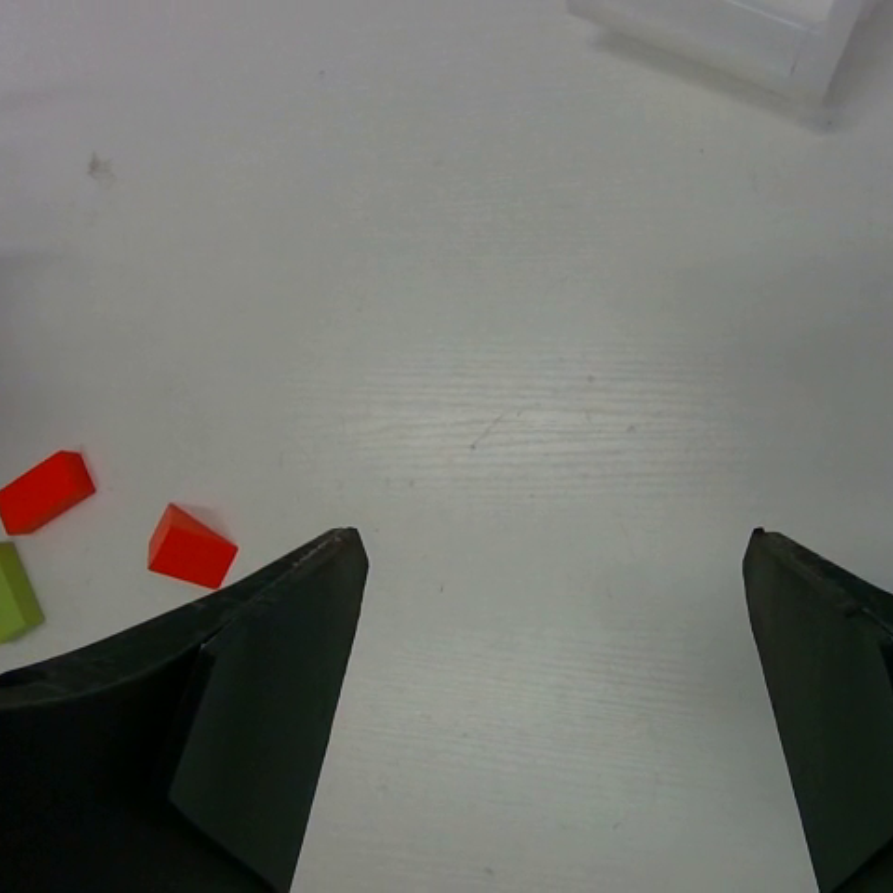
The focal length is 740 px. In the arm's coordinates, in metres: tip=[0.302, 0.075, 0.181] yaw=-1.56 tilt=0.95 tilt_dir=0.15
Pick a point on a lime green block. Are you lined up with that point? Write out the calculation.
Lime green block: pixel (0, 590)
Going straight down, the gripper lands at: (640, 522)
Offset right in the picture ≈ -0.337 m
Offset up in the picture ≈ -0.034 m
Picture right, in the arm's axes = (cos(yaw), sin(yaw)) = (cos(-1.56), sin(-1.56)) = (0.011, -1.000)
Picture up, in the arm's axes = (-sin(yaw), cos(yaw)) = (1.000, 0.011)
Move = offset right × picture right + offset up × picture up = -0.337 × (0.011, -1.000) + (-0.034) × (1.000, 0.011) = (-0.038, 0.337) m
New position = tip + move = (0.302, 0.075) + (-0.038, 0.337) = (0.264, 0.412) m
Length of the move = √((-0.038)² + 0.337²) = 0.339 m
Lined up (within 0.02 m)? 0.339 ≥ 0.02, so no
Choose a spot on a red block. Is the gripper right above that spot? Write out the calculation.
Red block: pixel (58, 482)
Going straight down, the gripper lands at: (640, 522)
Offset right in the picture ≈ -0.303 m
Offset up in the picture ≈ 0.022 m
Picture right, in the arm's axes = (cos(yaw), sin(yaw)) = (cos(-1.56), sin(-1.56)) = (0.011, -1.000)
Picture up, in the arm's axes = (-sin(yaw), cos(yaw)) = (1.000, 0.011)
Move = offset right × picture right + offset up × picture up = -0.303 × (0.011, -1.000) + 0.022 × (1.000, 0.011) = (0.019, 0.303) m
New position = tip + move = (0.302, 0.075) + (0.019, 0.303) = (0.321, 0.378) m
Length of the move = √(0.019² + 0.303²) = 0.304 m
Lined up (within 0.02 m)? 0.304 ≥ 0.02, so no
